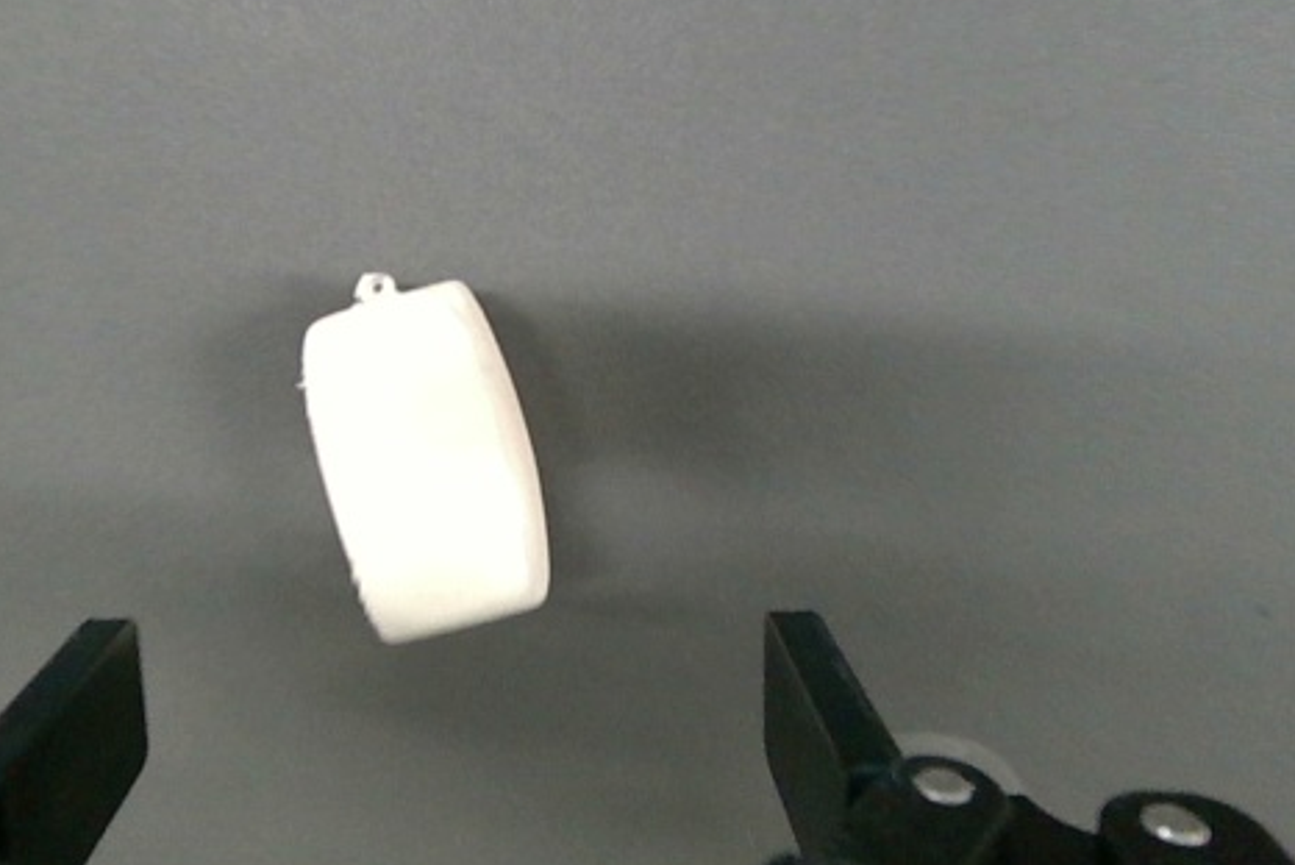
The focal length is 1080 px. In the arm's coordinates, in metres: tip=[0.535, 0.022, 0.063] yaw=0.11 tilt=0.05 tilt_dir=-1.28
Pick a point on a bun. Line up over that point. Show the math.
Bun: at (432, 463)
Spot straight below the gripper: (465, 614)
Gap right in the image: about -0.005 m
Gap up in the image: about 0.028 m
Image right, in the arm's axes = (cos(yaw), sin(yaw)) = (cos(0.11), sin(0.11)) = (0.994, 0.110)
Image up, in the arm's axes = (-sin(yaw), cos(yaw)) = (-0.110, 0.994)
Move = gap right * image right + gap up * image up = -0.005 * (0.994, 0.110) + 0.028 * (-0.110, 0.994) = (-0.008, 0.027) m
Goal = tip + move = (0.535, 0.022) + (-0.008, 0.027) = (0.527, 0.049) m
Length of the move = sqrt((-0.008)^2 + 0.027^2) = 0.028 m
Lined up already (within 0.02 m)? 0.028 >= 0.02, so no
